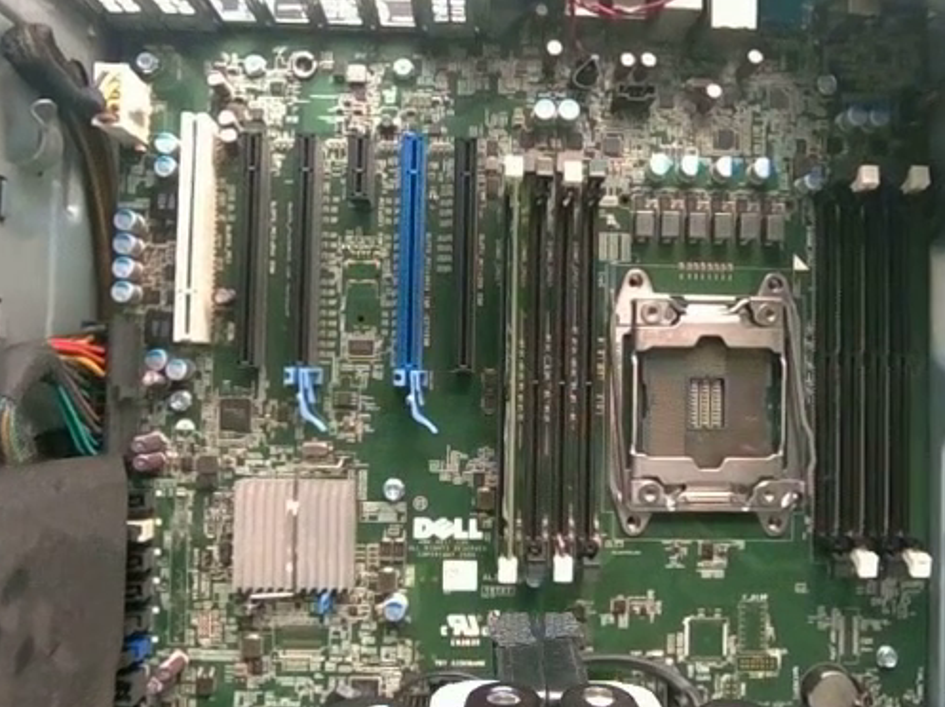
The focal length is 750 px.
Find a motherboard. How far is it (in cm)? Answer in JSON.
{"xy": [520, 325], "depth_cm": 29.7}
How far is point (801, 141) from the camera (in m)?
0.305
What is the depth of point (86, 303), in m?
0.287
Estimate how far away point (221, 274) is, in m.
0.295
